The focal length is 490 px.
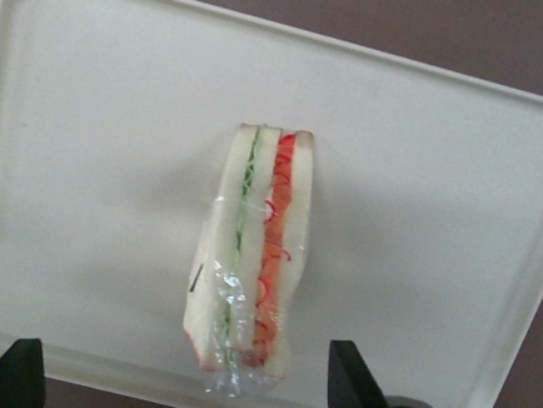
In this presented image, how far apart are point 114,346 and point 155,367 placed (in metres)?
0.033

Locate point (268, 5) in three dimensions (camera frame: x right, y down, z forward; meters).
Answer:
(-0.002, -0.117, 0.285)

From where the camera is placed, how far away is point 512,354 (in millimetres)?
352

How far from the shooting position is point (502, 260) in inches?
13.25

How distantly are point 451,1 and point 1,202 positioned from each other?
305 mm

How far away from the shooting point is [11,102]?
28.5 cm

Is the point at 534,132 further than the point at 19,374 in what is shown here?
Yes

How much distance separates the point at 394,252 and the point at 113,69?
0.704ft

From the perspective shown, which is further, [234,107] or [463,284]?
[463,284]

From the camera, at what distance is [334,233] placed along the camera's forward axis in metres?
0.323

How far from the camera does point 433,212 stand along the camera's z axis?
12.76 inches

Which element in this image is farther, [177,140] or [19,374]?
[177,140]

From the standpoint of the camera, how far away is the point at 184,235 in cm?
31.7

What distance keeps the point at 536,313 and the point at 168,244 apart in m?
0.254

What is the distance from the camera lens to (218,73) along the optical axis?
0.292 m

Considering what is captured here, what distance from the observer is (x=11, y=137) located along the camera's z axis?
0.291m

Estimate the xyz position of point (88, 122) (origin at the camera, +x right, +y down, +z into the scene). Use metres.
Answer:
(-0.115, -0.051, 0.293)

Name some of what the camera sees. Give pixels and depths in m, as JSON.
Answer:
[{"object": "tray", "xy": [96, 134], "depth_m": 0.295}, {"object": "sandwich", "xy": [254, 262], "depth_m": 0.242}]
